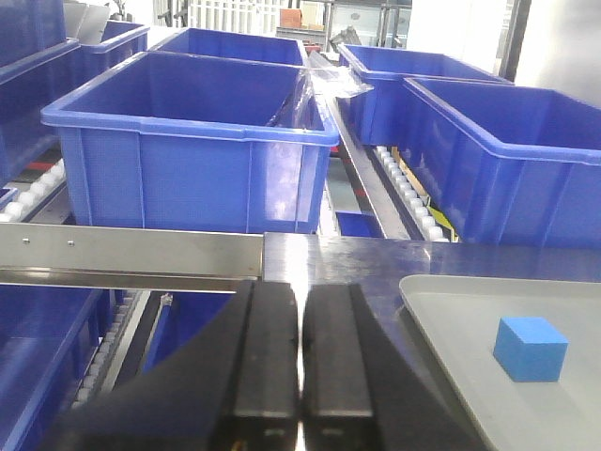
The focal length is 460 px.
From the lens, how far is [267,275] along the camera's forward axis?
1.589 ft

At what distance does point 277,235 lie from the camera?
589 millimetres

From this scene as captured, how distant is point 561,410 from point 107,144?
511mm

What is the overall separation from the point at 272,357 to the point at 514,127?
3.499ft

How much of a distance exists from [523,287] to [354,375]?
45.5 cm

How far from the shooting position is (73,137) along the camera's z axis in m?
0.548

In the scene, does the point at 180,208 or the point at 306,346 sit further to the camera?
the point at 180,208

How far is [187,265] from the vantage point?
24.57 inches

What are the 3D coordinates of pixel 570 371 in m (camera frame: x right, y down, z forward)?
(0.217, 0.130, 0.365)

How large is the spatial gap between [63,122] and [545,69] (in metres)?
1.211

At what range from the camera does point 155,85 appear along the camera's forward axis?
0.960m

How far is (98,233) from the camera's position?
600mm

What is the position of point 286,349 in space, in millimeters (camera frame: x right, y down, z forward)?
(-1, 28, 91)

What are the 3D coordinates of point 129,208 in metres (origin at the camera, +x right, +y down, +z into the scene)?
(-0.207, 0.005, 0.597)

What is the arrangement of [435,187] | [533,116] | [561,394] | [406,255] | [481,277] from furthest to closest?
[533,116] → [435,187] → [406,255] → [481,277] → [561,394]

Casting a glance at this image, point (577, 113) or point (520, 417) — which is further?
point (577, 113)

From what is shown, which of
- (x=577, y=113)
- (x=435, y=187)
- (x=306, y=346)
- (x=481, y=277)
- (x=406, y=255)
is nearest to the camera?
(x=306, y=346)

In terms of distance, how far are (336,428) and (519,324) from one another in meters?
0.332

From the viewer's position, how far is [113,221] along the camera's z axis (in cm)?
60.6

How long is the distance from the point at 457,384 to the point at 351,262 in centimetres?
21.2

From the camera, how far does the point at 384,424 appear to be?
0.069 m

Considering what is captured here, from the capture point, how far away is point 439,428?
0.224ft
